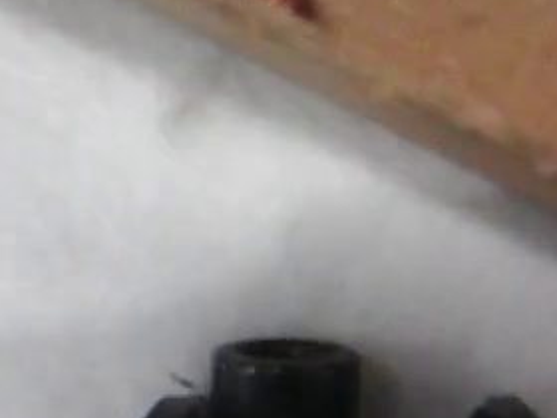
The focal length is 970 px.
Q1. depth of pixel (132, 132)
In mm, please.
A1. Approximately 134 mm.

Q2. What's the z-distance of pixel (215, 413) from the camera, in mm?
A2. Its depth is about 119 mm.

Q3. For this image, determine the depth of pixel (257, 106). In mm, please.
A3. Around 133 mm.

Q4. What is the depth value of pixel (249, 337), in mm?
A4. Roughly 133 mm from the viewpoint.

